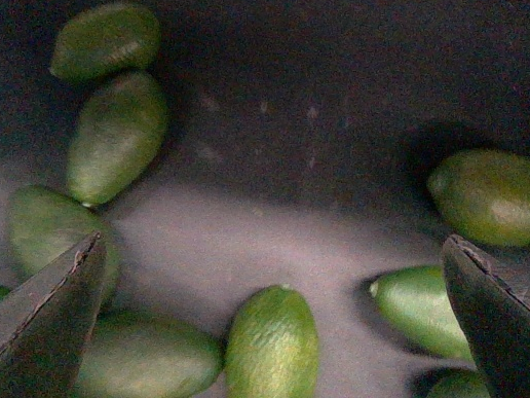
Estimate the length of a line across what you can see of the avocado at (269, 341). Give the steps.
Real span ≈ 5.6 cm
Opposite edges: (226, 341), (318, 341)
Span in the image = 318 − 226 = 92 px
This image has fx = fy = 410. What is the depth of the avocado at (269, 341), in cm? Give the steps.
Distance = focal length × real span / span in the image = 410 × 5.6 / 92 = 25.0 cm
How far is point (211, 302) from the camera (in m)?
0.285
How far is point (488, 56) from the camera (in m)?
0.348
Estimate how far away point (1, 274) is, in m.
0.282
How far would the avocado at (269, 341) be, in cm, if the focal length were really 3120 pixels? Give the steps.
Distance = focal length × real span / span in the image = 3120 × 5.6 / 92 = 189.9 cm
